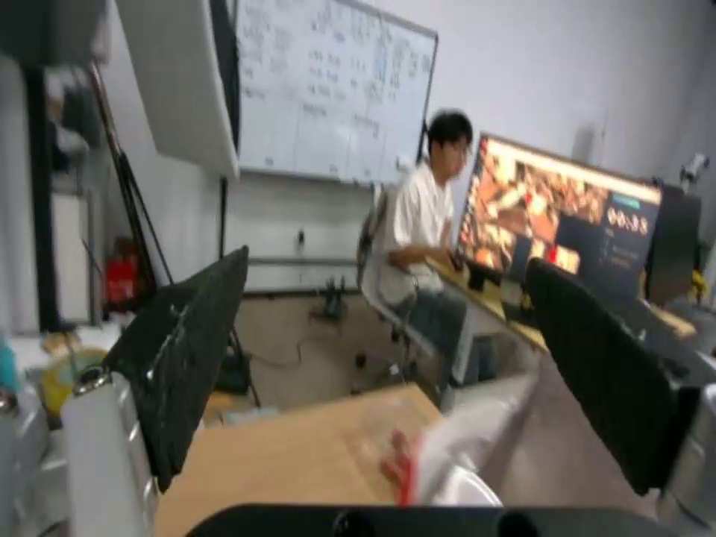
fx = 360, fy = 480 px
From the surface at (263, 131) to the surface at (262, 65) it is 32 cm.
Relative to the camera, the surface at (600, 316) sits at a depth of 9 cm.
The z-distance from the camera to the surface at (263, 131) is 249 cm.
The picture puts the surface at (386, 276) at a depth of 209 cm.
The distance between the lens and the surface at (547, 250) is 134 cm.
